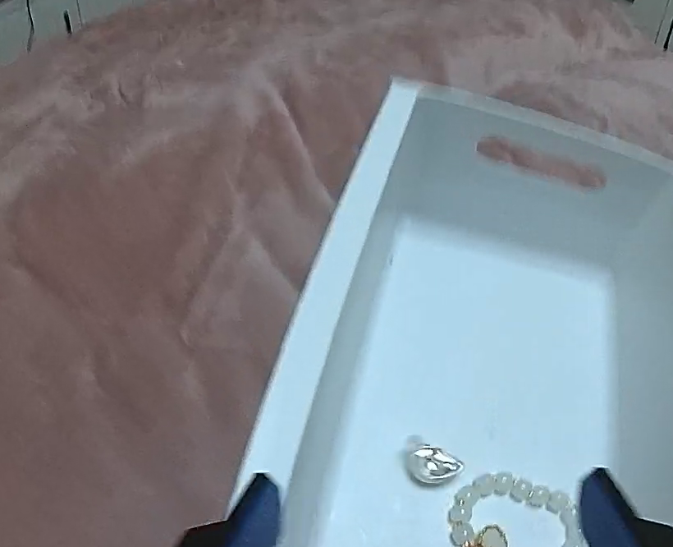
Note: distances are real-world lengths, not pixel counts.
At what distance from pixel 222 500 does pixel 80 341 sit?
0.13 metres

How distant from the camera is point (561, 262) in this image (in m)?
0.30

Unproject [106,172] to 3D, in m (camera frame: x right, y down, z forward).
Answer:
(-0.180, -0.082, 0.358)

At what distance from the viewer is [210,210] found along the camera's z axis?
1.088 feet

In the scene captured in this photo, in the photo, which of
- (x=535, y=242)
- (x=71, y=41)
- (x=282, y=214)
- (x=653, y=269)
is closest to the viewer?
(x=653, y=269)

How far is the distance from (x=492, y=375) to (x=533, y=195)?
0.11 m

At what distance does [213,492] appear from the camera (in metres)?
0.22

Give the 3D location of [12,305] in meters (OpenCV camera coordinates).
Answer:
(-0.215, 0.011, 0.282)

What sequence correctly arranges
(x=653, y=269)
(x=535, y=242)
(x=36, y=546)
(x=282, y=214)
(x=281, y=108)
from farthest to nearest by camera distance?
(x=281, y=108) → (x=282, y=214) → (x=535, y=242) → (x=653, y=269) → (x=36, y=546)

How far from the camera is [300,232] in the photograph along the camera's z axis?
32.6 centimetres

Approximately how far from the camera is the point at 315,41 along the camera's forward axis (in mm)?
512

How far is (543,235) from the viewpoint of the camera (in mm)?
299

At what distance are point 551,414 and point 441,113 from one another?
0.570 ft

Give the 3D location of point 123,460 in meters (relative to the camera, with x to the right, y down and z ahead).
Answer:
(-0.110, 0.088, 0.225)

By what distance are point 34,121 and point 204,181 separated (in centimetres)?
37.4

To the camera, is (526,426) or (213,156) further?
(213,156)

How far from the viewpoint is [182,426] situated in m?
0.24

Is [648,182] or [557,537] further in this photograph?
[648,182]

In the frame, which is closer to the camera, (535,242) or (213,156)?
(535,242)

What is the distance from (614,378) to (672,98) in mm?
456

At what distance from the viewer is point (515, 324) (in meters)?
0.28

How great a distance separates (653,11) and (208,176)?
5.286ft

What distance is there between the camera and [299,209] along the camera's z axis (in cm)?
33.9
